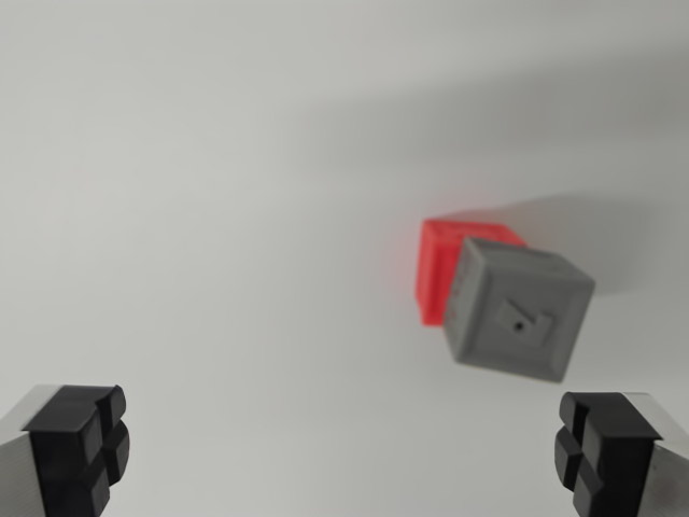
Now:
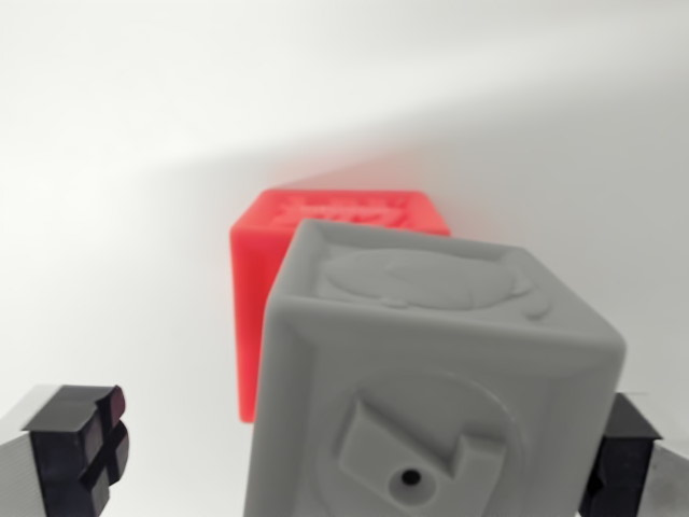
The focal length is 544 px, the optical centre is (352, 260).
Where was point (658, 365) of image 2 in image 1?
[620, 324]
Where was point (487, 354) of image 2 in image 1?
[549, 283]
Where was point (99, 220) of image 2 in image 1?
[339, 229]
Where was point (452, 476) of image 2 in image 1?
[534, 324]
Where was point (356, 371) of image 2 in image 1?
[507, 285]
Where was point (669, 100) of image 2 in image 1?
[629, 188]
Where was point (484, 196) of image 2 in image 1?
[535, 229]
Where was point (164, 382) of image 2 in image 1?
[357, 316]
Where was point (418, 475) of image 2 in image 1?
[522, 324]
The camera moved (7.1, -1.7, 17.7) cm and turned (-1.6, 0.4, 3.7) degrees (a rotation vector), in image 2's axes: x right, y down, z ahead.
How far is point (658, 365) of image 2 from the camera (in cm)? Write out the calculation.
Same point in image 1: (620, 324)
Lens distortion: small
With the camera's turn undone = (620, 324) rotated by (1.6, -0.4, -3.7) degrees = (618, 291)
Disparity in y = 291 - 365 = -74 px
Pixels from centre = 291 - 260 = 31 px
Depth = (focal length * move down - pixels from centre * move ahead) / disparity = (544 * (-1.7) - 31 * 17.7) / (-74) = (-924.8 - 548.7) / (-74) = -1473.5 / (-74) = 19.9 cm
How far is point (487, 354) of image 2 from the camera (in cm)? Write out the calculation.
Same point in image 1: (549, 283)
Lens distortion: small
With the camera's turn undone = (549, 283) rotated by (1.6, -0.4, -3.7) degrees = (545, 255)
Disparity in y = 255 - 354 = -99 px
Pixels from centre = 255 - 260 = -5 px
Depth = (focal length * move down - pixels from centre * move ahead) / disparity = (544 * (-1.7) - (-5) * 17.7) / (-99) = (-924.8 - (-88.5)) / (-99) = -836.3 / (-99) = 8.4 cm
